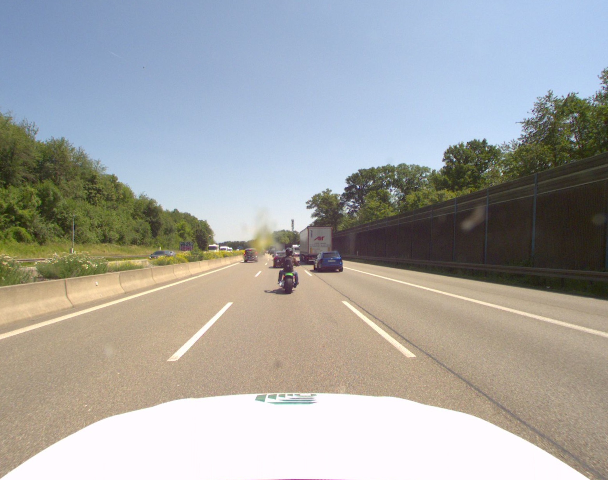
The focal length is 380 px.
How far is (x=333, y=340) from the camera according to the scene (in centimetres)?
643

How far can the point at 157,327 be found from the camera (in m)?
7.42

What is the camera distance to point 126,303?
36.1 ft

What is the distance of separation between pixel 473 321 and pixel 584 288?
26.2 ft

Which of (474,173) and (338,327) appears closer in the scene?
(338,327)

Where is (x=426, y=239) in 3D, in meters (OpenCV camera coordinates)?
(9.70, -0.02, 31.00)

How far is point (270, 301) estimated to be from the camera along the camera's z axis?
11.3 meters

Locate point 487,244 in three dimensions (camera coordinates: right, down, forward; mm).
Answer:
(10299, 283, 22175)

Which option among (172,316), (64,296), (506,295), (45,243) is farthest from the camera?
(45,243)

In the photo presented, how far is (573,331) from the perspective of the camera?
7112 mm

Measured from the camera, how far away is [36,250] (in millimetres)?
43527

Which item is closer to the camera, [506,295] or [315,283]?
[506,295]

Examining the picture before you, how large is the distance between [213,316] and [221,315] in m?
0.20

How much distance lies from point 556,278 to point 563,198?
3.42 meters

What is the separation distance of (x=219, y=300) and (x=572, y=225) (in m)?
14.2

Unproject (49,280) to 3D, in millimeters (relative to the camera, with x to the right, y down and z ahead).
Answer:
(-7964, 1240, 11224)

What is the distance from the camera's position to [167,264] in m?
22.5

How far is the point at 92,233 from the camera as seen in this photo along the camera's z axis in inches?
2319

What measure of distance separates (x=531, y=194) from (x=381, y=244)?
2558cm

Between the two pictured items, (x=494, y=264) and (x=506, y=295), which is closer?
(x=506, y=295)

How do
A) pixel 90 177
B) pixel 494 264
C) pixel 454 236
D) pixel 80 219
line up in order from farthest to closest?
pixel 90 177 > pixel 80 219 > pixel 454 236 > pixel 494 264

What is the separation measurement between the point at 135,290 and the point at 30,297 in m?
6.03

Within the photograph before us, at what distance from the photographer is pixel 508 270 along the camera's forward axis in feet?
58.2
